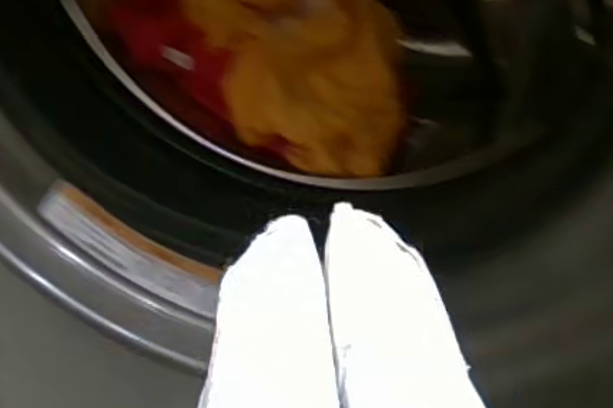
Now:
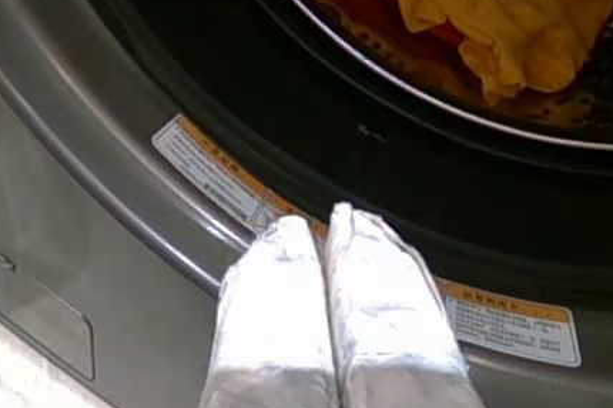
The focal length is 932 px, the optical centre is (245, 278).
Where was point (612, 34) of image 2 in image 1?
[405, 146]
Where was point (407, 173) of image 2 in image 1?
[242, 214]
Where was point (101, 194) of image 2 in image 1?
[2, 256]
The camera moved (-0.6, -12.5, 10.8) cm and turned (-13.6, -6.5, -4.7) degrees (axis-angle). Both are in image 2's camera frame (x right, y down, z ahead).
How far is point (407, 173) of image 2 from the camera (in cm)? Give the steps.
In image 1: (242, 214)
Lens distortion: small
Corrected for the turn = (242, 214) rotated by (13.6, 6.5, 4.7) degrees = (366, -13)
Parallax in y = -13 - 173 = -186 px
Pixels from centre = -13 - 278 = -291 px
Depth = (focal length * move down - pixels from centre * move ahead) / parallax = (932 * (-12.5) - (-291) * 10.8) / (-186) = (-11650 - (-3142.8)) / (-186) = -8507.2 / (-186) = 45.7 cm
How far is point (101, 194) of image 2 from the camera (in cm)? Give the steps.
In image 1: (2, 256)
Lens distortion: small
Corrected for the turn = (2, 256) rotated by (13.6, 6.5, 4.7) degrees = (118, 16)
Parallax in y = 16 - 194 = -178 px
Pixels from centre = 16 - 278 = -262 px
Depth = (focal length * move down - pixels from centre * move ahead) / parallax = (932 * (-12.5) - (-262) * 10.8) / (-178) = (-11650 - (-2829.6)) / (-178) = -8820.4 / (-178) = 49.6 cm
